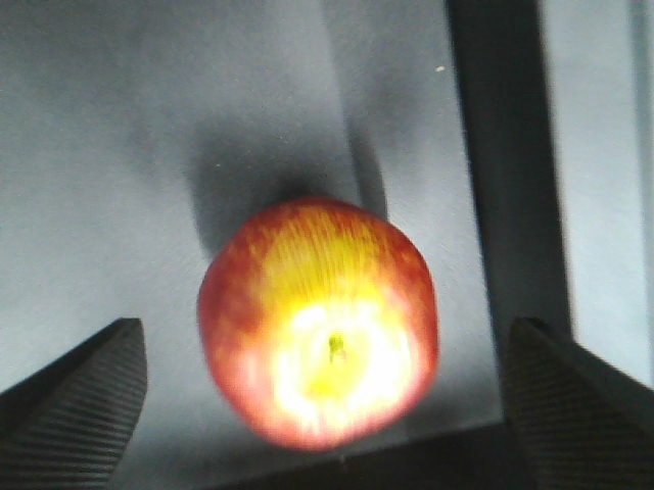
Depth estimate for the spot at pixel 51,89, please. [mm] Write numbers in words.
One hundred eighty millimetres.
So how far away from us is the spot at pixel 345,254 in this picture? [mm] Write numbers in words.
One hundred forty-two millimetres.
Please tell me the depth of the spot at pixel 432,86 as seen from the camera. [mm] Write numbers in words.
One hundred ninety-one millimetres.
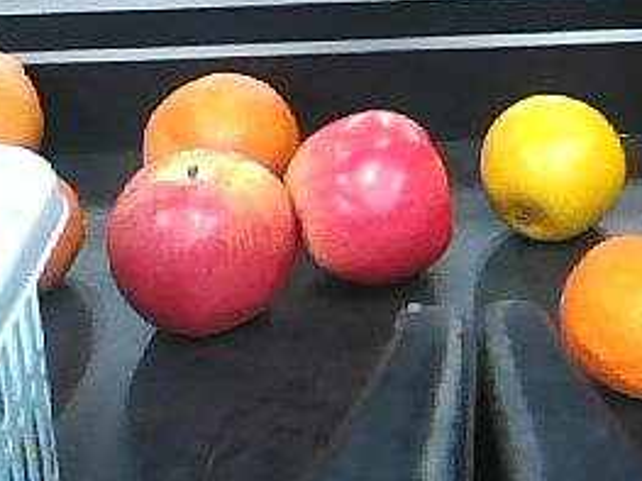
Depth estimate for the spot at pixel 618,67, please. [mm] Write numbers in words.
Seven hundred ninety millimetres.
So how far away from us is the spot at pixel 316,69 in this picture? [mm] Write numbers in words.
Eight hundred twenty-five millimetres.
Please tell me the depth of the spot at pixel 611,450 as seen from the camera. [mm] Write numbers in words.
Ninety-one millimetres.
